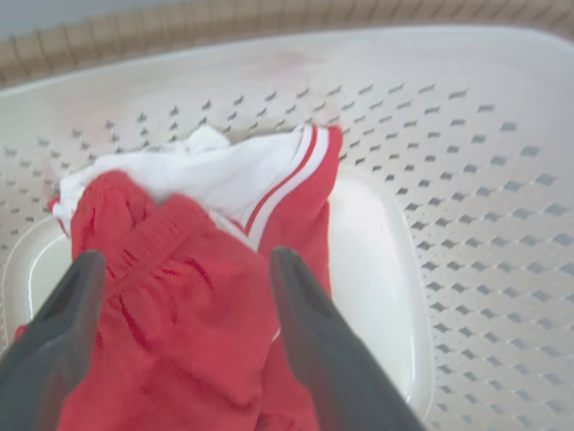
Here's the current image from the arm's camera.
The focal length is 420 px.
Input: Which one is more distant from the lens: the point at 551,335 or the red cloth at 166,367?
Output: point at 551,335
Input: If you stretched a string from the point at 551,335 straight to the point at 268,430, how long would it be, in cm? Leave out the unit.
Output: 14.6
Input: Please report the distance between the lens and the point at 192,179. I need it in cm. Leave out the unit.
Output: 22.0
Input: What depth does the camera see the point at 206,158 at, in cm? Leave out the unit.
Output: 21.6
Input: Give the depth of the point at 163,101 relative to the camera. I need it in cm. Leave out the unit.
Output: 16.4
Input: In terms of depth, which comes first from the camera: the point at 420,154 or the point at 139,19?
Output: point at 139,19
